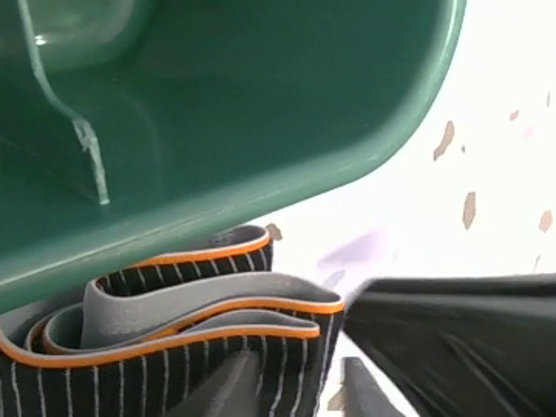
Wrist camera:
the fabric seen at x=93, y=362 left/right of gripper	Left
